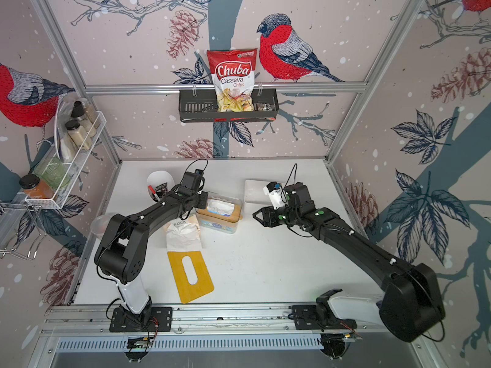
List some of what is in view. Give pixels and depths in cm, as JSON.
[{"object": "yellow tissue box lid", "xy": [187, 292], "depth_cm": 80.2}, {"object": "chrome wire rack", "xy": [4, 228], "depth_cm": 57.1}, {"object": "red Chuba chips bag", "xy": [233, 71], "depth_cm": 81.4}, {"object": "aluminium front rail", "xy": [57, 318], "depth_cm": 76.3}, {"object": "orange spice jar black lid", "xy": [33, 187], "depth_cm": 60.2}, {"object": "green item in bag", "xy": [53, 172], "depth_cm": 70.8}]
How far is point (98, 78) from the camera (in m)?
0.927
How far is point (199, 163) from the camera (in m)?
0.759
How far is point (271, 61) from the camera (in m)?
0.904
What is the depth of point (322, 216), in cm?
59.8
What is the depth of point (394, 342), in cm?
71.5
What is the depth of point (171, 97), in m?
1.014
